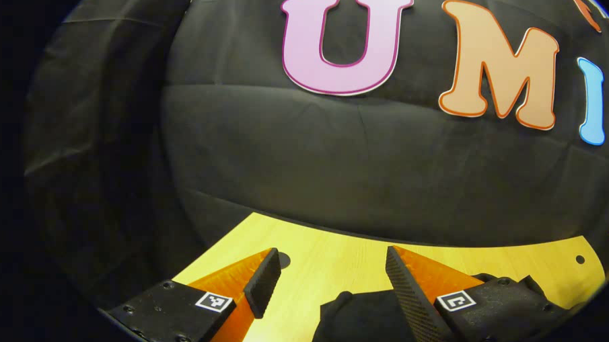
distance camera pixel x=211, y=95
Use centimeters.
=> Roughly 50.0 cm
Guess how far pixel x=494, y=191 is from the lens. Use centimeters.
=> Roughly 33.4 cm
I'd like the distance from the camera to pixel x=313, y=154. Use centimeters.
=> Roughly 45.9 cm
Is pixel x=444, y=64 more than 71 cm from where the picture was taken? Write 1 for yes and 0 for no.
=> 0
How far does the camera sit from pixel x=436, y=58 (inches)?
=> Roughly 11.5 in
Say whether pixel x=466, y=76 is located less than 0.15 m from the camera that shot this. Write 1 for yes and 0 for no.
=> 0
